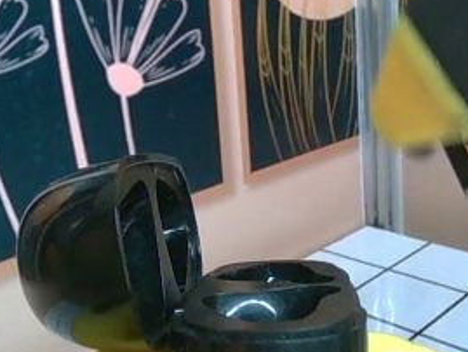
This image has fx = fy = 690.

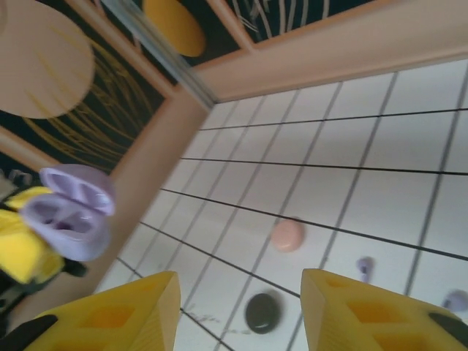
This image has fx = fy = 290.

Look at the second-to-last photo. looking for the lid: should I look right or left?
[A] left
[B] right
A
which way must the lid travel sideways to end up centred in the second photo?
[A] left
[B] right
B
